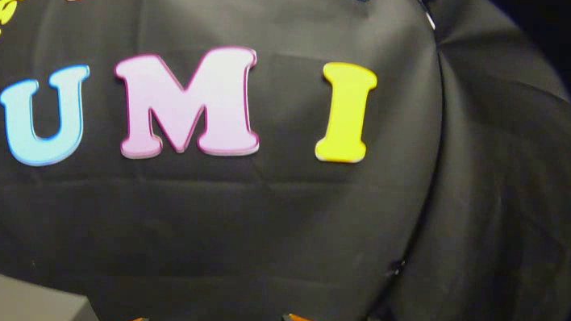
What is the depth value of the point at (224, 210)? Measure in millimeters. 667mm.
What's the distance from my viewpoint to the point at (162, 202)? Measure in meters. 0.622m.
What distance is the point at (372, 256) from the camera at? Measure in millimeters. 826mm.
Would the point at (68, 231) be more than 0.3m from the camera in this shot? Yes.
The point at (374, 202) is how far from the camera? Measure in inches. 30.6in.
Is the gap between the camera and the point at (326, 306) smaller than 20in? No.
